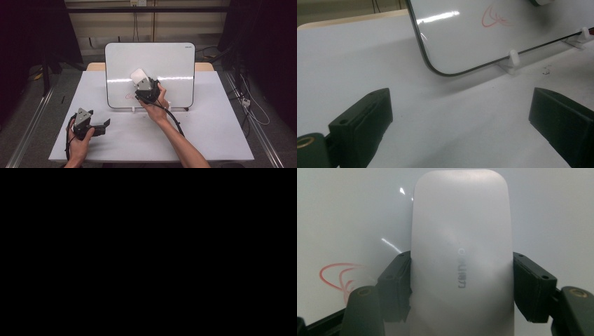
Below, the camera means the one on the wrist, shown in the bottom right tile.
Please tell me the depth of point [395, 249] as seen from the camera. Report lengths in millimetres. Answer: Estimated at 123 millimetres.
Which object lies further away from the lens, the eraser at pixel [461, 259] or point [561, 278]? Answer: Point [561, 278] is farther.
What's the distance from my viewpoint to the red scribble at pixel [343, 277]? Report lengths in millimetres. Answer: 121 millimetres, roughly.
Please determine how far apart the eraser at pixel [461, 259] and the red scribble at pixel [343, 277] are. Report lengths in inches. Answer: ~3.9 inches
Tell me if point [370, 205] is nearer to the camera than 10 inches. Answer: yes
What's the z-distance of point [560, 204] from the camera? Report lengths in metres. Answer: 0.147 metres from the camera.
